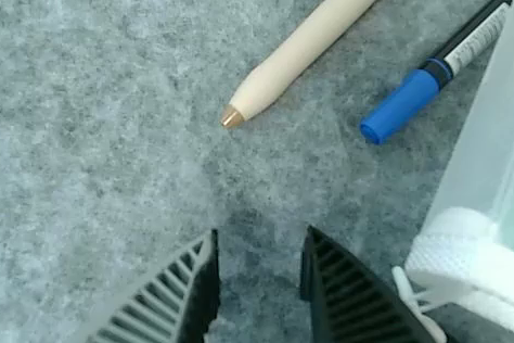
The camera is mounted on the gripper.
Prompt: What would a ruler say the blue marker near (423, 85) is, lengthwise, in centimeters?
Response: 5.9 centimeters.

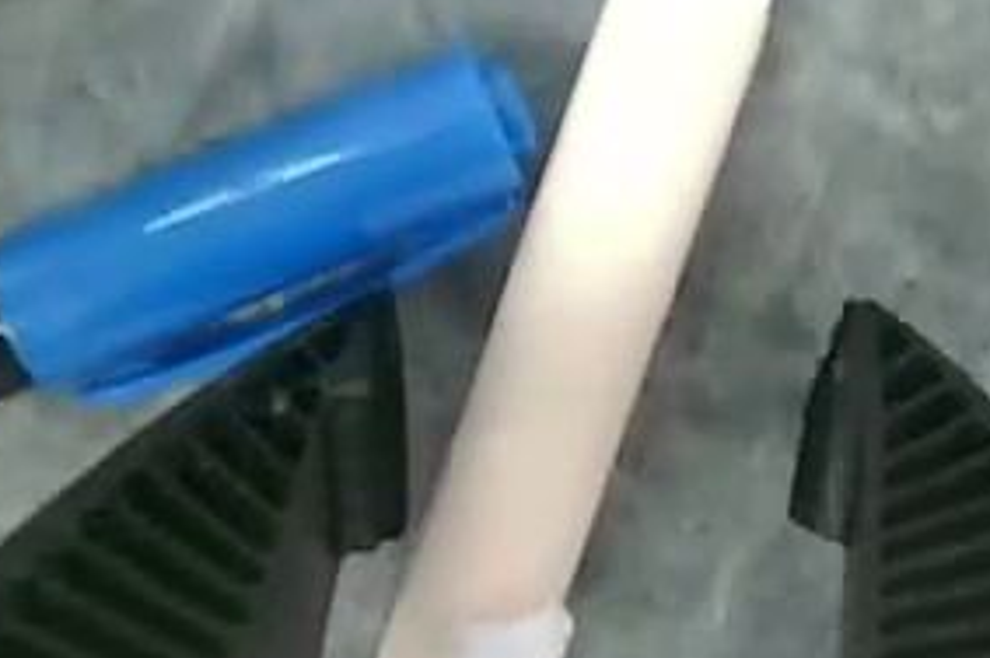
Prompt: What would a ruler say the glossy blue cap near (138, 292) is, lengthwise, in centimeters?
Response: 4.2 centimeters.

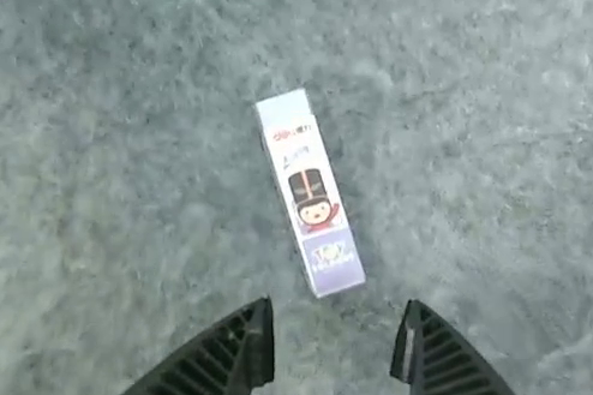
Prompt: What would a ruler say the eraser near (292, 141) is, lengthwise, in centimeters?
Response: 6.3 centimeters.

